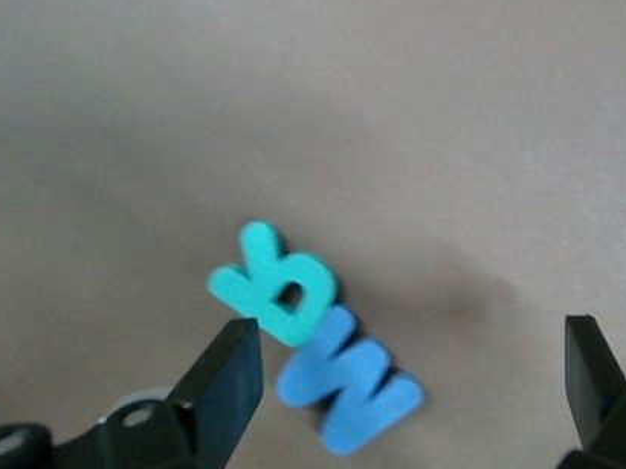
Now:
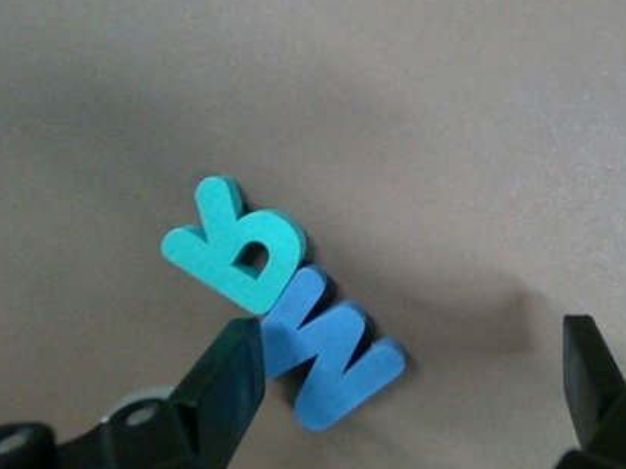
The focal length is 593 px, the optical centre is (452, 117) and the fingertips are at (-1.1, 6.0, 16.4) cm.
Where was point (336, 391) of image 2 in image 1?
[360, 418]
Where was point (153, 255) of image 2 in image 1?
[198, 291]
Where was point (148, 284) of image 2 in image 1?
[193, 317]
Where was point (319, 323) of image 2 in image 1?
[347, 356]
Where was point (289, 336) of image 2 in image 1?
[319, 368]
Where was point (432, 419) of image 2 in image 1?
[447, 446]
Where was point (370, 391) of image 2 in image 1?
[391, 420]
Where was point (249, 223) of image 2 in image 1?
[288, 265]
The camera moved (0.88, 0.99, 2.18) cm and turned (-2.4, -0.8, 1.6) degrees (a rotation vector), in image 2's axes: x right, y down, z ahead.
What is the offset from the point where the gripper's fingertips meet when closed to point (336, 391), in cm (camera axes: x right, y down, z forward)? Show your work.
In image 1: (360, 418)
Lens distortion: small
Without the rotation = (360, 418) rotated by (2.4, 0.8, -1.6) degrees = (378, 389)
Disparity in x = 378 - 336 = 42 px
Pixels from centre = 378 - 452 = -74 px
Depth = (focal length × move right - pixels from centre × move ahead) / disparity = (593 × 0.88 - (-74) × 2.18) / 42 = (521.84 - (-161.32)) / 42 = 683.16 / 42 = 16.3 cm
Right of the camera = (x - centre x) × depth / focal length = (336 - 452) × 16.3 / 593 = -3.2 cm
Down from the camera = (y - centre y) × depth / focal length = (391 - 117) × 16.3 / 593 = 7.5 cm
From the fingertips = (right, down, depth) - fingertips = (-3.2, 7.5, 16.3) - (-1.1, 6.0, 16.4) = (-2.1, 1.5, -0.1) cm
Between the fingers? maybe
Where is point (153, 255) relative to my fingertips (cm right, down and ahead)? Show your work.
In image 1: (198, 291)
Lens distortion: small
Without the rotation = (198, 291) rotated by (2.4, 0.8, -1.6) degrees = (215, 270)
Disparity in x = 215 - 153 = 62 px
Pixels from centre = 215 - 452 = -237 px
Depth = (focal length × move right - pixels from centre × move ahead) / disparity = (593 × 0.88 - (-237) × 2.18) / 62 = (521.84 - (-516.66)) / 62 = 1038.5 / 62 = 16.8 cm
Right of the camera ≈ -8.6 cm
Down from the camera ≈ 4.0 cm
From the fingertips = (right, down, depth) - fingertips = (-8.6, 4.0, 16.8) - (-1.1, 6.0, 16.4) = (-7.5, -2.0, 0.4) cm
Between the fingers? no
